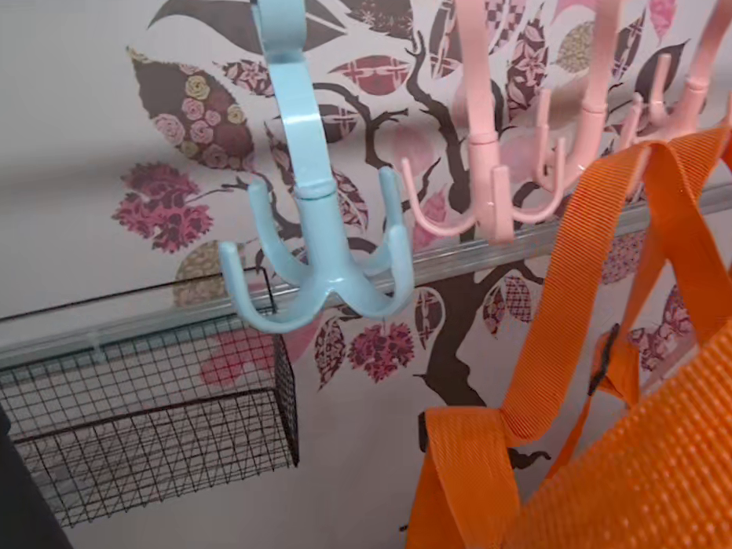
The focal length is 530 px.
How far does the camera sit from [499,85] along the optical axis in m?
0.592

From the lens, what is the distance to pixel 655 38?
1.974ft

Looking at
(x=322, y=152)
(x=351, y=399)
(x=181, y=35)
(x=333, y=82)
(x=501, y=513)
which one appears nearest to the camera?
(x=322, y=152)

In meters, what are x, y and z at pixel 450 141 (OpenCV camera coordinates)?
(0.101, -0.143, 0.605)

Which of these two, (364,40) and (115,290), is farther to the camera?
(115,290)

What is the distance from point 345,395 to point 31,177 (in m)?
0.374

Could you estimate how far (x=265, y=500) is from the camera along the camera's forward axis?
0.722 m

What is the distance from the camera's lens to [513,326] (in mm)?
717

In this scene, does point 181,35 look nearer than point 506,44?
Yes

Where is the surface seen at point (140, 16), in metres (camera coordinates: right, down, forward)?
(-0.184, -0.206, 0.518)

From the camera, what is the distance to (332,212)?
0.194 metres

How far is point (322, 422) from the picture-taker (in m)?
0.703

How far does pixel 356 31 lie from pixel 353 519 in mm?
588

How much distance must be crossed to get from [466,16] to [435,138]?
1.421ft

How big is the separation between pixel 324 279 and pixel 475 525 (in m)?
0.132

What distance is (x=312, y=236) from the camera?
19.6 cm

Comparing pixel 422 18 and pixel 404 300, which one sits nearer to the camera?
pixel 404 300

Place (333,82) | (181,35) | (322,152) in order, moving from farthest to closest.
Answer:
(333,82)
(181,35)
(322,152)

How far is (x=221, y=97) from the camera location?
0.551 meters

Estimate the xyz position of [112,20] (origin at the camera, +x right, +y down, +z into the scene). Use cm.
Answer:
(-20.3, -20.0, 51.5)

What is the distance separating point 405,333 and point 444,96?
0.911 feet

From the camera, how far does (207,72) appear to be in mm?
542

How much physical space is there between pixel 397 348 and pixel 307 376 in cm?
11.4
